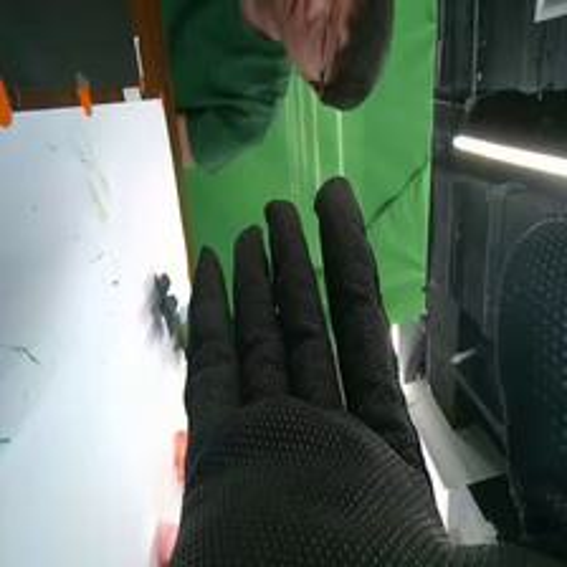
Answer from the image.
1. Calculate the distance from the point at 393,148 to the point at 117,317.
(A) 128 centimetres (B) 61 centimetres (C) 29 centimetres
A
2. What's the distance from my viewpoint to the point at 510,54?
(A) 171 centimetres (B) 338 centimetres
A
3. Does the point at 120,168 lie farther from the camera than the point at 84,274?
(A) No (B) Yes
B
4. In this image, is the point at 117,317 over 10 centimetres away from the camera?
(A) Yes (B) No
A
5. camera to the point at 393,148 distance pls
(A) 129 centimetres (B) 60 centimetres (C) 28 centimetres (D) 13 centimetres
A
